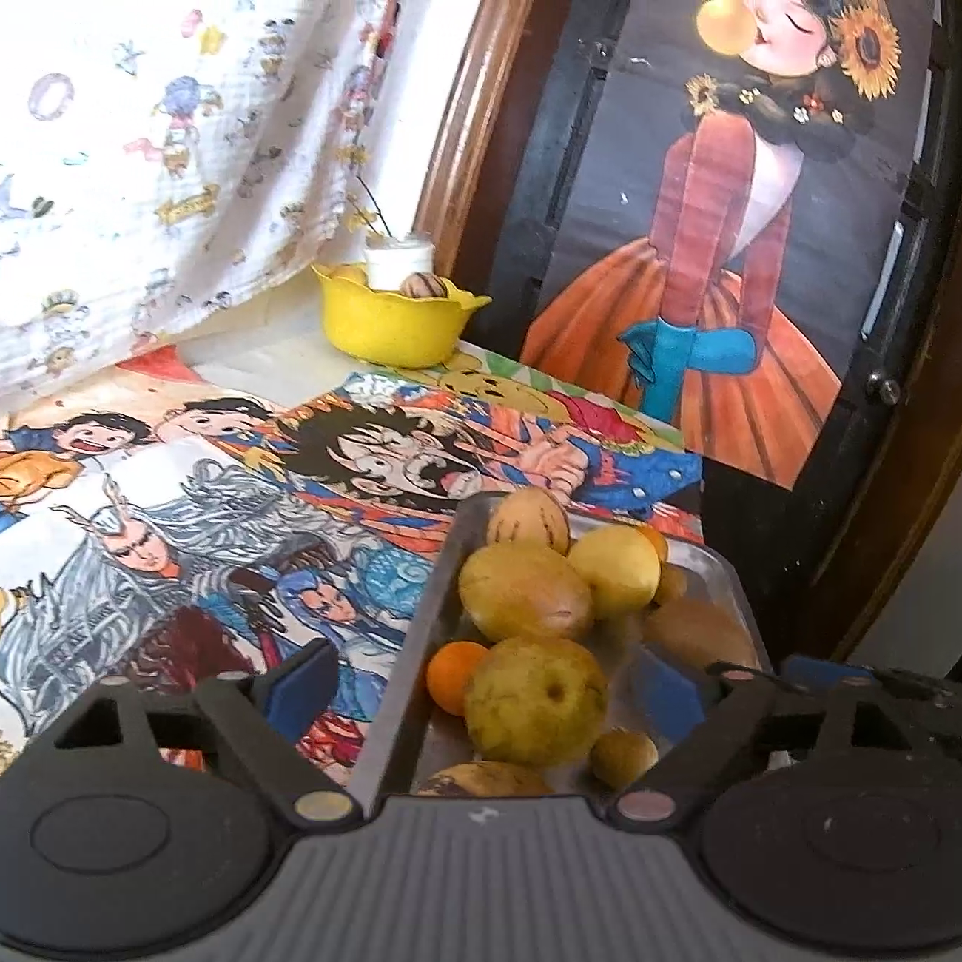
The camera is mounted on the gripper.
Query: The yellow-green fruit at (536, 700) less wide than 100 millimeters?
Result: yes
